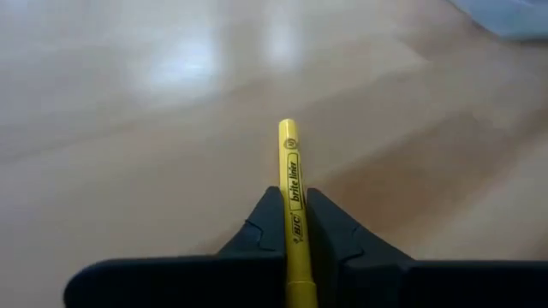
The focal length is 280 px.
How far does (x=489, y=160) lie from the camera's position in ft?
0.482

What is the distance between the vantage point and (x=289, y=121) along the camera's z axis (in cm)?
13.1

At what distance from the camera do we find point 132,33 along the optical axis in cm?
16.3

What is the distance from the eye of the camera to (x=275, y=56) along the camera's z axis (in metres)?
0.172

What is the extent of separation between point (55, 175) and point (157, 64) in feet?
0.256

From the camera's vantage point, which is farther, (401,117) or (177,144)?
(401,117)

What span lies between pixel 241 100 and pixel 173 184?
6.0 centimetres

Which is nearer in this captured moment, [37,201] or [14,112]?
[37,201]

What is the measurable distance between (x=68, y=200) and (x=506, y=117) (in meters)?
0.234

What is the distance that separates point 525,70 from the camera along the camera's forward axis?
0.218m

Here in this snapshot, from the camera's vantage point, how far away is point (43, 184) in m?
0.100

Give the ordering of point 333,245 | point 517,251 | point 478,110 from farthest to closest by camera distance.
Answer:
1. point 478,110
2. point 517,251
3. point 333,245

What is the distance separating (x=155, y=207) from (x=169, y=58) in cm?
9.5

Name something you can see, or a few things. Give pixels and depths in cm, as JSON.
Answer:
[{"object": "yellow highlighter", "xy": [291, 201], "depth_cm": 9.9}]

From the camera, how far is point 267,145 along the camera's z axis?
0.128 m

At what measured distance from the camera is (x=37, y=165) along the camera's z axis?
0.104 m

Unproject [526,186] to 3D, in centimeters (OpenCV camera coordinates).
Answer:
(12.7, 1.6, 14.0)

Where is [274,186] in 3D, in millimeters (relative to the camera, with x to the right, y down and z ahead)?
(-1, 12, 109)
